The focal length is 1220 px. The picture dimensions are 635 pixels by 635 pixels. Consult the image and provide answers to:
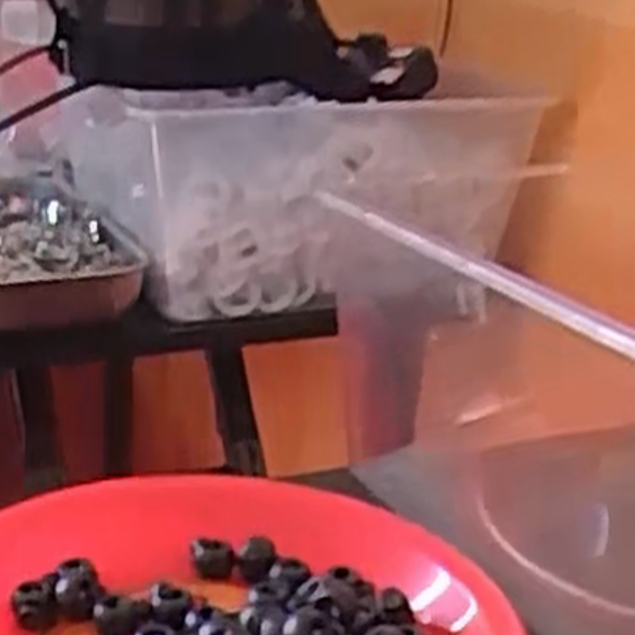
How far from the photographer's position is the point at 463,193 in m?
0.842

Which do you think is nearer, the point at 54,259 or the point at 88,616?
the point at 88,616

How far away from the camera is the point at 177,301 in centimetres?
81.0

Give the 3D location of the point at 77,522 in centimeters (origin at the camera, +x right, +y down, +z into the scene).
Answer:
(-10.1, 8.6, 50.6)

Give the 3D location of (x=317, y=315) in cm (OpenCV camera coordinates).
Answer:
(-0.1, 0.0, 83.0)

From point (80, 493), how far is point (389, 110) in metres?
0.387

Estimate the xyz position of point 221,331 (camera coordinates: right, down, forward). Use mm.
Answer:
(-64, 10, 819)

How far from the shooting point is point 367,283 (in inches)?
33.55

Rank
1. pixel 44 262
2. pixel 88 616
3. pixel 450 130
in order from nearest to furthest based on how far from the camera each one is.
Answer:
pixel 88 616 → pixel 44 262 → pixel 450 130

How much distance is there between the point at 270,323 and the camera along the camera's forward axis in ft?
2.721

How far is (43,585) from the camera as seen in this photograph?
47.2cm

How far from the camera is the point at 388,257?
0.824 meters

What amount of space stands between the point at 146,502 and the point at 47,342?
0.265 metres

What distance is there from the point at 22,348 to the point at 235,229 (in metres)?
0.156

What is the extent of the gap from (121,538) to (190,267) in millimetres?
321

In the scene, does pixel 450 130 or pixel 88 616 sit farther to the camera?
pixel 450 130

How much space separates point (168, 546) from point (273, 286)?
1.092ft

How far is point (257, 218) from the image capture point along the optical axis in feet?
2.683

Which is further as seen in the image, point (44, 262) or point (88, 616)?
point (44, 262)

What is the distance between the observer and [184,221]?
795mm

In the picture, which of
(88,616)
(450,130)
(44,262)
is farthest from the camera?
(450,130)

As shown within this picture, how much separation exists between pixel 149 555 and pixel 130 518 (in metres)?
0.019

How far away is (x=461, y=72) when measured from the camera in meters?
0.967
